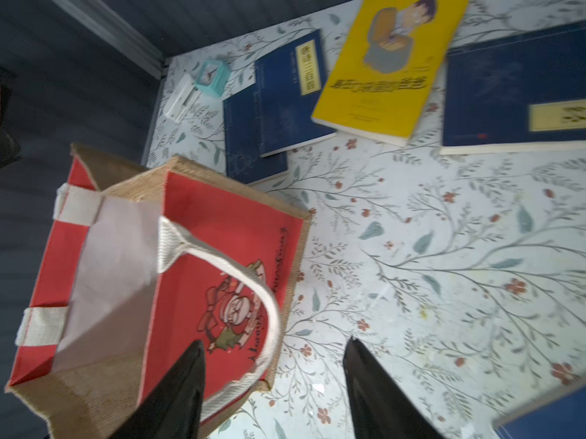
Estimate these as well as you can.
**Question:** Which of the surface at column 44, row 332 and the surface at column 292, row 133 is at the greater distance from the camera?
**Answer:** surface at column 292, row 133

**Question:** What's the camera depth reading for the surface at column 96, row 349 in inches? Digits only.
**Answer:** 11.1

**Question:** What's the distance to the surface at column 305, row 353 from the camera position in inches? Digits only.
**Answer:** 14.0

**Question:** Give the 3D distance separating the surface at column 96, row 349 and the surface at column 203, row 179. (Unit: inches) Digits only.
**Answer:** 9.9

